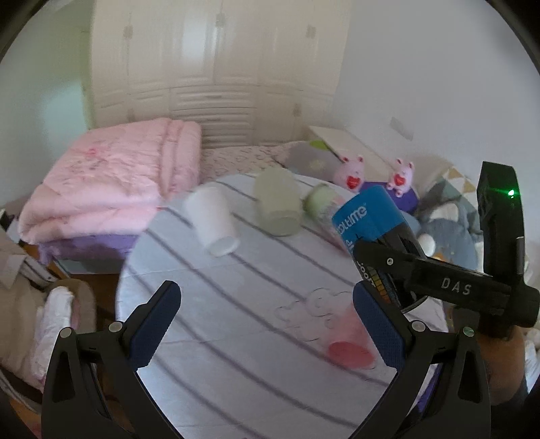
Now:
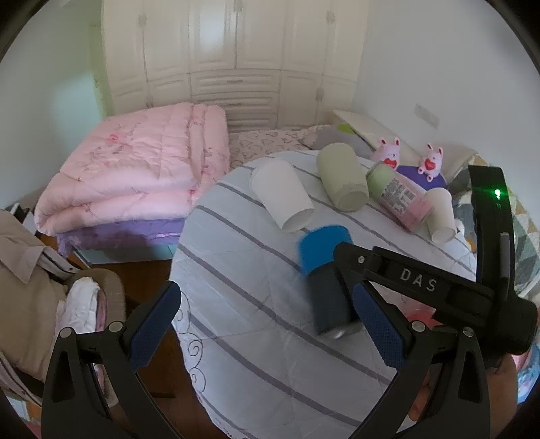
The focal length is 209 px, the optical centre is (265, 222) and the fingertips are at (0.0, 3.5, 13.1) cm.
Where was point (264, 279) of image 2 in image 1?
[187, 298]
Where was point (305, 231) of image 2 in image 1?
[232, 256]
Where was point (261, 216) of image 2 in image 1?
[194, 240]
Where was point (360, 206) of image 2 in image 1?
[297, 230]
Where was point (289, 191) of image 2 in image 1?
[215, 218]
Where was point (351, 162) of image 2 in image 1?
[284, 189]
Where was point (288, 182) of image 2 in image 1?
[216, 209]
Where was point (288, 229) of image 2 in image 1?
[214, 254]
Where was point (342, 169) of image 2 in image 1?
[274, 194]
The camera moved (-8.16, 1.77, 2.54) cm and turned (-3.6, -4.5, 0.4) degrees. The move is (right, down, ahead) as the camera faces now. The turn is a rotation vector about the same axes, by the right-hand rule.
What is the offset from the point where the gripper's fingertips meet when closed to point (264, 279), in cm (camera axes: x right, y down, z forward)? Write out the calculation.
Same point in image 1: (187, 298)
Lens distortion: too large to triangulate
Depth by eye ≈ 23.7 cm
Right of the camera ≈ -0.1 cm
Down from the camera ≈ 6.7 cm
From the fingertips = (right, down, depth) − fingertips = (-0.1, 6.7, 23.7) − (0.0, 3.5, 13.1) = (-0.1, 3.2, 10.6) cm
Would the fingertips close on that exact spot? no
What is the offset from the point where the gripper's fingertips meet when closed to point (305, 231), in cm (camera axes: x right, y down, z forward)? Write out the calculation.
Same point in image 1: (232, 256)
Lens distortion: small
With the camera's turn undone = (232, 256) rotated by (3.6, 4.5, -0.4) degrees = (249, 243)
Parallax in x = 249 − 305 = -56 px
Pixels from centre = 249 − 265 = -16 px
Depth = (focal length × move right − pixels from centre × move ahead) ÷ parallax = (209 × (-8.16) − (-16) × 2.54) ÷ (-56) = (-1705.44 − (-40.64)) ÷ (-56) = -1664.8 ÷ (-56) = 29.7 cm
Right of the camera ≈ 5.8 cm
Down from the camera ≈ 1.4 cm
From the fingertips = (right, down, depth) − fingertips = (5.8, 1.4, 29.7) − (0.0, 3.5, 13.1) = (5.8, -2.1, 16.6) cm
Would the fingertips close on that exact spot? no
